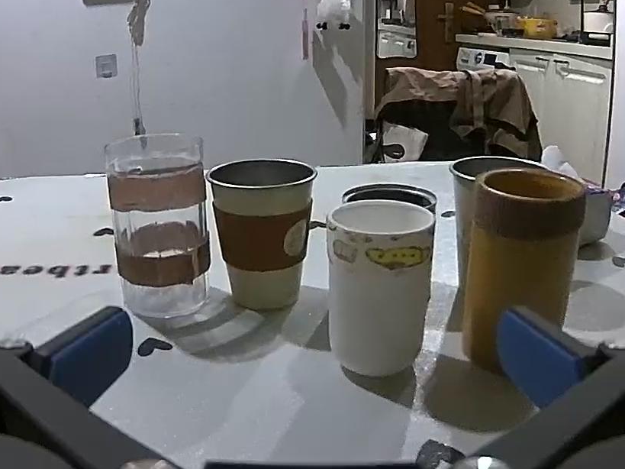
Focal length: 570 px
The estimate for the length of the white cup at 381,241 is 11.1 cm.
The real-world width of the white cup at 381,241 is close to 6.0 cm.
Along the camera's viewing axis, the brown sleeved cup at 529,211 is 30.5 cm out.
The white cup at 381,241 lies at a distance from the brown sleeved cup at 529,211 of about 8.7 cm.
